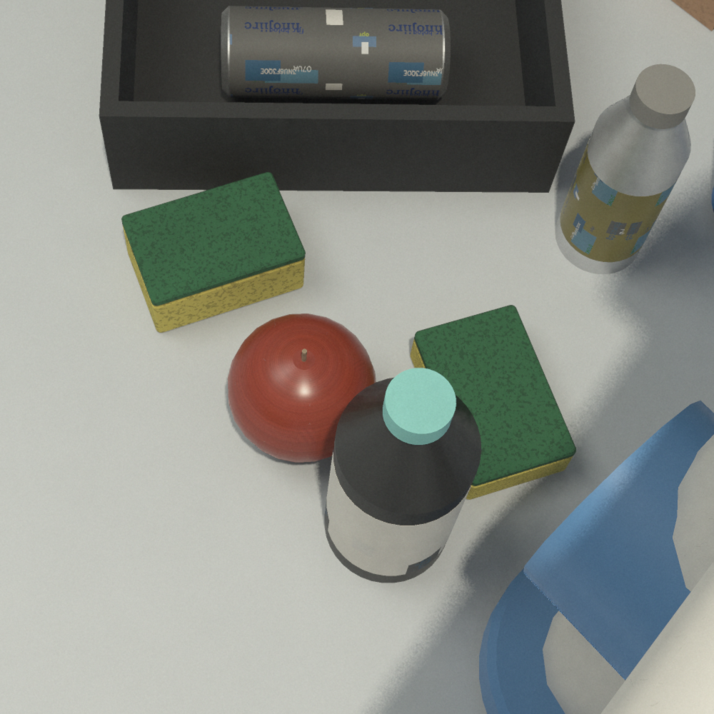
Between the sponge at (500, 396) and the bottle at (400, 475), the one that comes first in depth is the bottle.
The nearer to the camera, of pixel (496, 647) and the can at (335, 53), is pixel (496, 647).
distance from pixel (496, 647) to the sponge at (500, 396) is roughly 136 mm
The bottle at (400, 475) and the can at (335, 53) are 302 mm apart.
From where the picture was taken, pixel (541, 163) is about 780 mm away.
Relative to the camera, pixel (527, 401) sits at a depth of 721 mm.
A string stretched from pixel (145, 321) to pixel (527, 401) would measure 218 mm.
